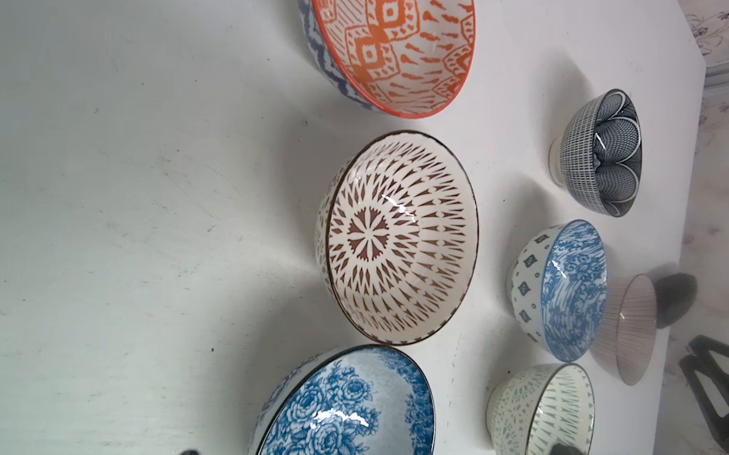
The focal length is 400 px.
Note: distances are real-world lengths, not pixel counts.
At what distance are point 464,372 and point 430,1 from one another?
0.899ft

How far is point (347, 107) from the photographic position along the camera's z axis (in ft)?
0.871

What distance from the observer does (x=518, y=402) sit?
320mm

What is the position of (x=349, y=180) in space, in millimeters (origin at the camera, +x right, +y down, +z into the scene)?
(-8, -26, 239)

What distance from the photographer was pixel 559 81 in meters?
0.419

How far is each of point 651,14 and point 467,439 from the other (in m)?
0.603

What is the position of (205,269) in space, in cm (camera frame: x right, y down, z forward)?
(-8.5, 2.1, 21.7)

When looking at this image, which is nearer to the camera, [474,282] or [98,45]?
[98,45]

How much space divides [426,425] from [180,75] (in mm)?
232

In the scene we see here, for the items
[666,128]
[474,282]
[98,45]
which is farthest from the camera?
[666,128]

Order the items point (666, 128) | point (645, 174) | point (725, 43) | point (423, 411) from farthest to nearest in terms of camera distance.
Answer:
point (725, 43), point (666, 128), point (645, 174), point (423, 411)

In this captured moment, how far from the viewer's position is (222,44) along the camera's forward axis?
8.65 inches

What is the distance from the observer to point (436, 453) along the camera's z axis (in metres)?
0.326

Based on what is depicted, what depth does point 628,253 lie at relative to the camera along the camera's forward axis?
0.541 m

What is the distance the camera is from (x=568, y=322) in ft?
1.245

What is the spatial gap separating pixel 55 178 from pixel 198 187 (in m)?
0.058

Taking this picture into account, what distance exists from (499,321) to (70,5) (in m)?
0.363

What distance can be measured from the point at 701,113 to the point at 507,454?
83.7 cm

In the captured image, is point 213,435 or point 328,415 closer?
point 213,435

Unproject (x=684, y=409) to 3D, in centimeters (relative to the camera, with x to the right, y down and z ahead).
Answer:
(58.0, 30.8, 68.1)

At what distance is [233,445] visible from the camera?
0.227 meters

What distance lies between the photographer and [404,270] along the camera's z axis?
269 mm

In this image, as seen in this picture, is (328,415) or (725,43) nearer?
(328,415)
